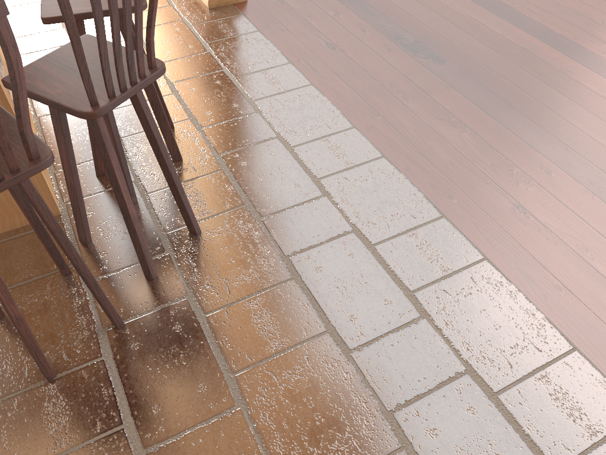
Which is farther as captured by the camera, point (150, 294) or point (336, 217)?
point (336, 217)

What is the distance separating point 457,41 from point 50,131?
109 inches

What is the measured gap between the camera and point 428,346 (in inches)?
80.9

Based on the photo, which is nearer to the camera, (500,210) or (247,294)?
(247,294)

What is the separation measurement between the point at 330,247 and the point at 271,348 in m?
0.58

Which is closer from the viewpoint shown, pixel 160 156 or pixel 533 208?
pixel 160 156

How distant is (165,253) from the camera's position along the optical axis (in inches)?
93.6

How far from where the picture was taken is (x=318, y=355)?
2028 mm

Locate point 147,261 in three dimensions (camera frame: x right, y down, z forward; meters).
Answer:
(-0.65, 0.14, 2.20)

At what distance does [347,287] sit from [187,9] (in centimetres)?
289

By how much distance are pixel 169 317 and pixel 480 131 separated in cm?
202

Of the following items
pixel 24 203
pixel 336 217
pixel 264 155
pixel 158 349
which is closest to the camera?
pixel 24 203

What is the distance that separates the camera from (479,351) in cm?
204

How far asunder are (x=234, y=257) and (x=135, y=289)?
0.44 metres

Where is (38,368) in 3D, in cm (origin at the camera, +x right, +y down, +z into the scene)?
(-100, 53, 198)

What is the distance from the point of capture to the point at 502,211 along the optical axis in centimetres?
258

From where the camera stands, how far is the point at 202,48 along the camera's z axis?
3664 millimetres

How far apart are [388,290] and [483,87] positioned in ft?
5.85

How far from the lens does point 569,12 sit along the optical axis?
4092 millimetres

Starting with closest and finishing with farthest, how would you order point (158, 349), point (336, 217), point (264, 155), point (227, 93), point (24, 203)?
1. point (24, 203)
2. point (158, 349)
3. point (336, 217)
4. point (264, 155)
5. point (227, 93)

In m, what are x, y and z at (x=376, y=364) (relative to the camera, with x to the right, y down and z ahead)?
(0.28, 0.52, 2.00)

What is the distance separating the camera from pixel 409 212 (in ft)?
8.41

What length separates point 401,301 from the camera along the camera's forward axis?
2204 millimetres
